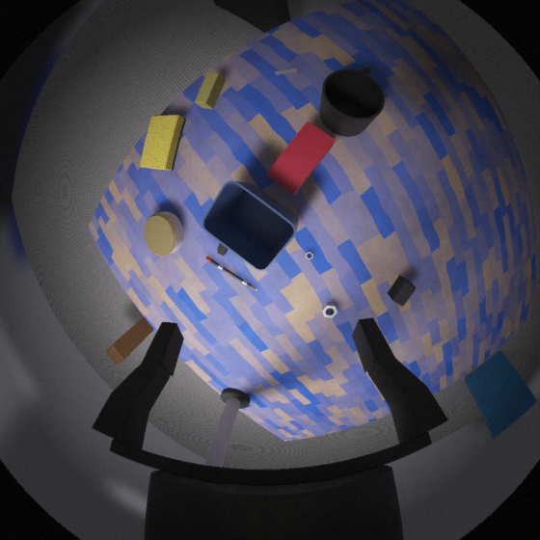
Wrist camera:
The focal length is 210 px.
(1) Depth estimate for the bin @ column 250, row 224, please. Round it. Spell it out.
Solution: thirty-four centimetres
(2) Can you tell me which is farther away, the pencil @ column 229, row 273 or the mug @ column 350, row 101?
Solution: the pencil
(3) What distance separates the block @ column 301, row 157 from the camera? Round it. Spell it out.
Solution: twenty-five centimetres
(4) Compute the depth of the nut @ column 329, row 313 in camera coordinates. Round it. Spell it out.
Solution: thirty-seven centimetres
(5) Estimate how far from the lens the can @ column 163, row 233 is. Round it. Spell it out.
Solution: thirty-four centimetres
